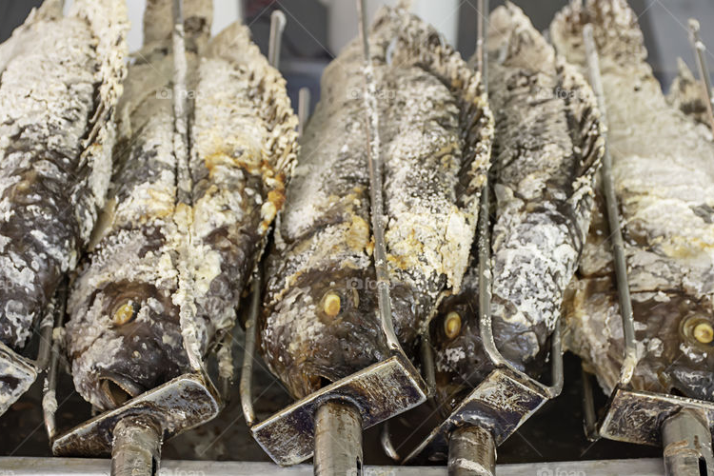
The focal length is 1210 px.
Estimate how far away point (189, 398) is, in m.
0.663
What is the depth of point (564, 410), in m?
0.800
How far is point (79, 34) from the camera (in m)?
0.792
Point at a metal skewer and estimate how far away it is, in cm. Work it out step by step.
Position in the image: (258, 272)
Endpoints: (247, 421), (284, 15)
Size in pixels = √((284 − 247)² + (421 − 15)²) = 408 px
Real size ≈ 24.7 cm
Distance from the camera = focal length × real size ÷ size in pixels = 1210 × 24.7 ÷ 408 = 73.3 cm
